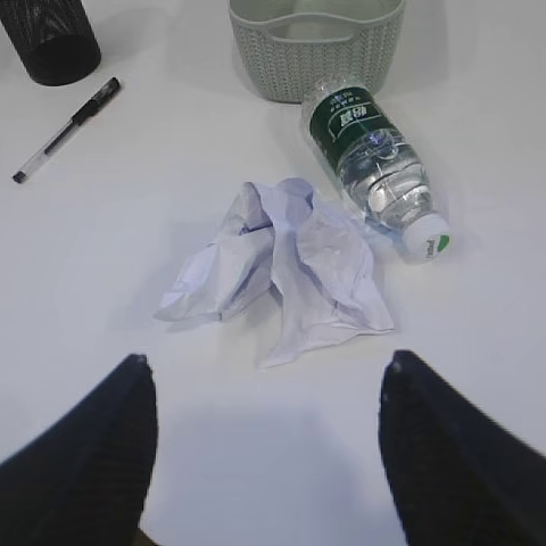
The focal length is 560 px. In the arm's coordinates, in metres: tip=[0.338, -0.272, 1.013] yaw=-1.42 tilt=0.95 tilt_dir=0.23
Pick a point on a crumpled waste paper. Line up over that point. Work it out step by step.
Crumpled waste paper: at (284, 262)
Where the gripper would land: (303, 499)
Offset right in the image ≈ -0.004 m
Offset up in the image ≈ 0.138 m
Image right, in the arm's axes = (cos(yaw), sin(yaw)) = (cos(-1.42), sin(-1.42)) = (0.150, -0.989)
Image up, in the arm's axes = (-sin(yaw), cos(yaw)) = (0.989, 0.150)
Move = offset right × image right + offset up × image up = -0.004 × (0.150, -0.989) + 0.138 × (0.989, 0.150) = (0.136, 0.025) m
Goal = tip + move = (0.338, -0.272) + (0.136, 0.025) = (0.474, -0.247) m
Distance to move = √(0.136² + 0.025²) = 0.138 m
Already lined up (within 0.02 m)? 0.138 ≥ 0.02, so no
